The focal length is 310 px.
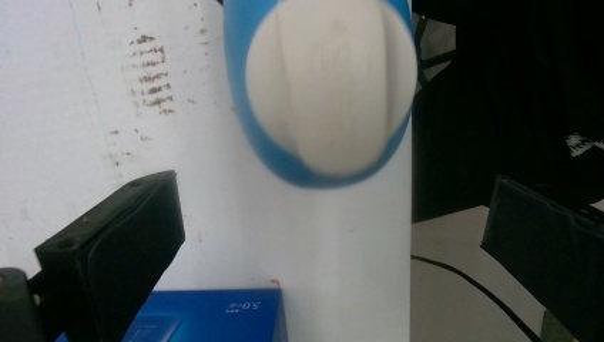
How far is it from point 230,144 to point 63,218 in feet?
0.674

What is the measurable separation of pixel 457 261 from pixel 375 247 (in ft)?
2.852

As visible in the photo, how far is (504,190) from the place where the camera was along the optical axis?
0.271 feet

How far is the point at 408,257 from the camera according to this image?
32.5 centimetres

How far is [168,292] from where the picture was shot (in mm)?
345

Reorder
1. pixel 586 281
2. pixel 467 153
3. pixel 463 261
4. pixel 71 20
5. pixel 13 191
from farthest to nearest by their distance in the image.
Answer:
pixel 463 261 > pixel 467 153 > pixel 13 191 > pixel 71 20 > pixel 586 281

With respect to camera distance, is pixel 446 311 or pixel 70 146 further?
pixel 446 311

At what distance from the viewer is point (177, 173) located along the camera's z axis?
1.024ft

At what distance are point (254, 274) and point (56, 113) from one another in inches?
10.13

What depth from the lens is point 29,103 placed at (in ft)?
0.987

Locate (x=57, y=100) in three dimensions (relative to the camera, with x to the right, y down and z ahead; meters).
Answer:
(-0.238, -0.069, 0.299)

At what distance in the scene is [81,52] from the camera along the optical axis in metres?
0.286

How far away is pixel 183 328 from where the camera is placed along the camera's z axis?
28.9cm

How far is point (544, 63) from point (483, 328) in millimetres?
1100

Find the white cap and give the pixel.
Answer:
(331, 86)

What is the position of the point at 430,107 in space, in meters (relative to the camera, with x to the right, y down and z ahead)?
(0.176, -0.088, 0.423)

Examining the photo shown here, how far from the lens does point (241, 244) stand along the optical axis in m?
0.330
